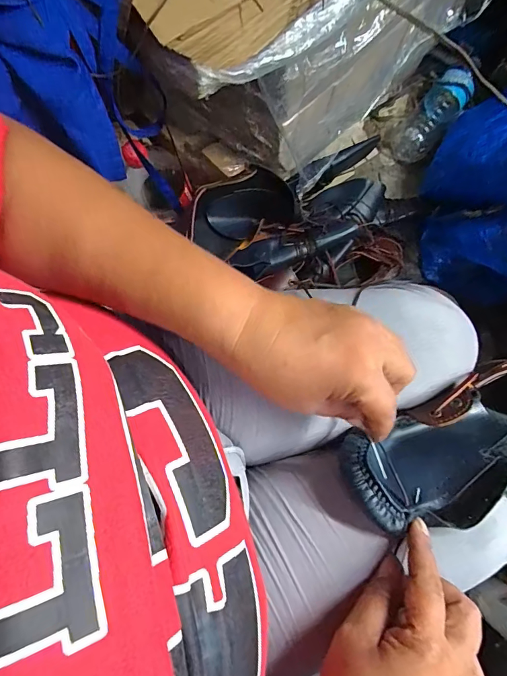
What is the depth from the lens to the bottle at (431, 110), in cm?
82.1
